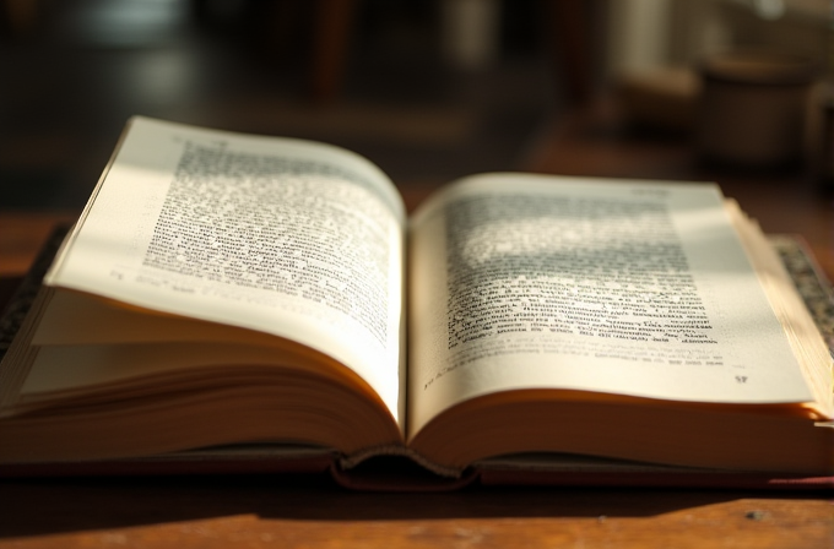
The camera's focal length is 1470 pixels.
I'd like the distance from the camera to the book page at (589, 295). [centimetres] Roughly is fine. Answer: 54 centimetres
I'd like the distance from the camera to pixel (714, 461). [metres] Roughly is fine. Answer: 0.50 metres
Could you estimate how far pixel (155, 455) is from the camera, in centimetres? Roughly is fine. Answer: 50 centimetres
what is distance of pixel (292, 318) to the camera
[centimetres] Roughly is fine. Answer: 49 centimetres
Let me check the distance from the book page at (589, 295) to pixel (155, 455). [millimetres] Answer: 165 millimetres
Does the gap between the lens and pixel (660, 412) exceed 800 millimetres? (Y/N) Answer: N
